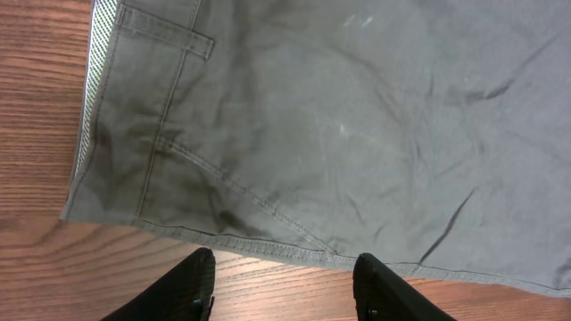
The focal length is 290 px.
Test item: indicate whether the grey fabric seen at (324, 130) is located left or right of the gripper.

right

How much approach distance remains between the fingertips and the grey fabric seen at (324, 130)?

around 12.7 cm

